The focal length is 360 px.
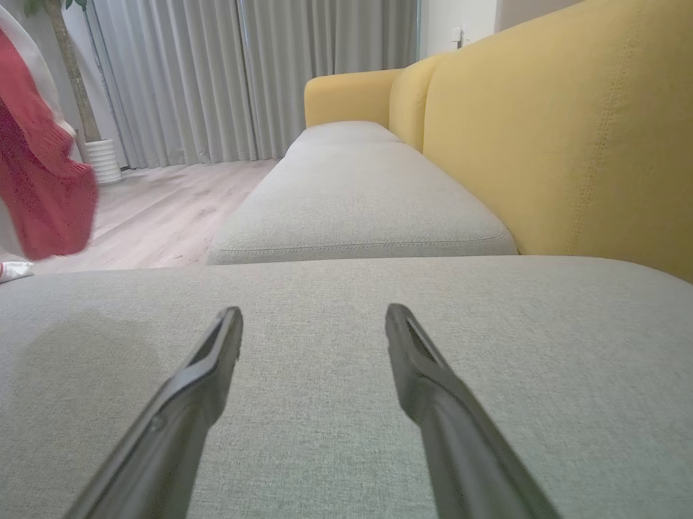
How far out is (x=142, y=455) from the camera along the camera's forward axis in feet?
0.184

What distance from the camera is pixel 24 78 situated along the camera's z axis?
0.774ft

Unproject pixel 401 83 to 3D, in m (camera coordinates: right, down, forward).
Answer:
(0.300, -0.989, 2.112)

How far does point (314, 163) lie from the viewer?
1113mm

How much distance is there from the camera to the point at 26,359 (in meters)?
0.260

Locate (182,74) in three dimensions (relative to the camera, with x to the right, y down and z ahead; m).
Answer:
(-1.569, -1.782, 3.378)

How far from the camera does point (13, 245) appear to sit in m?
0.267

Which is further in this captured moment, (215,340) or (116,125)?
(116,125)

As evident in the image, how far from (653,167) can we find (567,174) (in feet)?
0.317

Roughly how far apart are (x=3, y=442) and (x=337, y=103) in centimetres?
277.0

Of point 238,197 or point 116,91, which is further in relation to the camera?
point 116,91

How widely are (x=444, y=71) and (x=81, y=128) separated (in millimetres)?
2969

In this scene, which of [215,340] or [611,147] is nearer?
[215,340]

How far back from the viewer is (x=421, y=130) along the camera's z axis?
5.290 ft

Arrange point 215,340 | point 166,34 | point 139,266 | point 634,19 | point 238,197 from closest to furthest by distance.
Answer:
point 215,340, point 634,19, point 139,266, point 238,197, point 166,34

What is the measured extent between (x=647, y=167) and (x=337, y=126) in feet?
6.506

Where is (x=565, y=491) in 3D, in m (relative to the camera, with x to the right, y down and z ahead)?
(0.109, 0.115, 0.175)

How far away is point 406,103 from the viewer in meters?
1.859

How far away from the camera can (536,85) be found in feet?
2.055

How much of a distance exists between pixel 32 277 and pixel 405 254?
56.2 centimetres

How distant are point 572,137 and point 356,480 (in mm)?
553

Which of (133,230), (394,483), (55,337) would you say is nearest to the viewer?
(394,483)

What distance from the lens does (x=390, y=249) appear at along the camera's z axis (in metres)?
0.597
